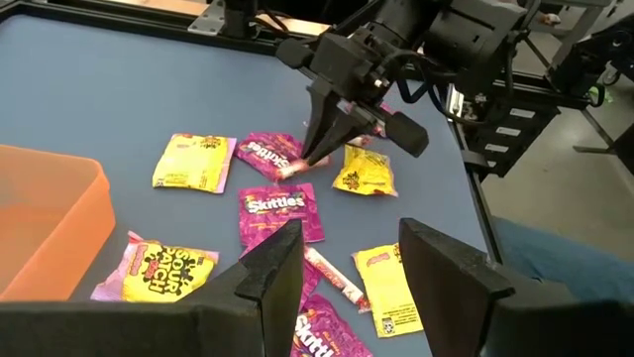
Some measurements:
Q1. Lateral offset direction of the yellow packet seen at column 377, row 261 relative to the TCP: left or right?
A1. right

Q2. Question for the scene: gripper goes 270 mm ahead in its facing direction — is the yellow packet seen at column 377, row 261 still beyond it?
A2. No

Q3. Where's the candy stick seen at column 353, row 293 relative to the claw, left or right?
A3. right

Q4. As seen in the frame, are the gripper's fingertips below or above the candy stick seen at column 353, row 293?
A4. Above

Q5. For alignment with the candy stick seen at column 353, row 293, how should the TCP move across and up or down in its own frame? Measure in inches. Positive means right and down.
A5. (0.8, 5.2)

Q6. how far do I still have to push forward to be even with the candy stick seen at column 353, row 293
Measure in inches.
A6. 5.3

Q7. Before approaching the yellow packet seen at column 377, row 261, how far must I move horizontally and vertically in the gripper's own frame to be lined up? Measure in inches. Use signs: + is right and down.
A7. (1.8, 4.7)

